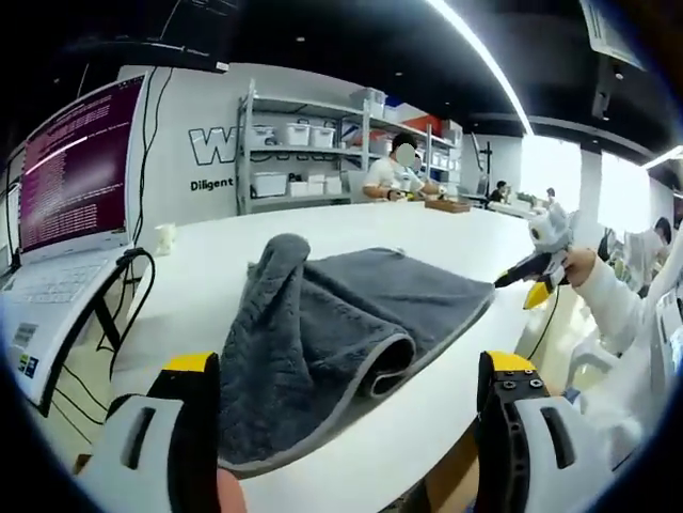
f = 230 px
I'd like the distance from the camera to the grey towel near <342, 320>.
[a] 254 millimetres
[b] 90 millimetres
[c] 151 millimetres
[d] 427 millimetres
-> a
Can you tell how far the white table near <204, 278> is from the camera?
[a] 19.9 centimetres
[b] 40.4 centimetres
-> b
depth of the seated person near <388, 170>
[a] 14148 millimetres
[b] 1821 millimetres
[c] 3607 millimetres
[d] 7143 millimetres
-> b
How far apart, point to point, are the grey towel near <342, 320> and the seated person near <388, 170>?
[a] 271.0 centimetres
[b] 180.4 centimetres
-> b
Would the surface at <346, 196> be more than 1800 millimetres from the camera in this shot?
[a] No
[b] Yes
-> b
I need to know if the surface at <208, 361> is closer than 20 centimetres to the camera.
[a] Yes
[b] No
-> a
